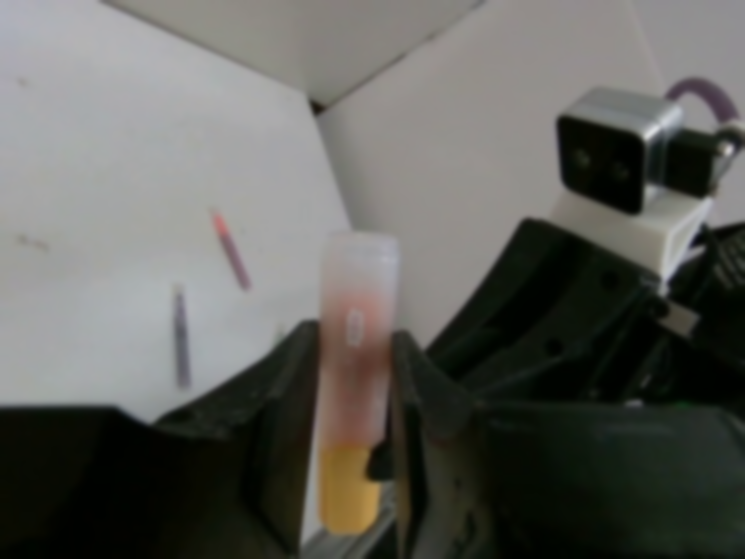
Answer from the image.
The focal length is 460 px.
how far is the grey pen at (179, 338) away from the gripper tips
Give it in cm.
39.4 centimeters
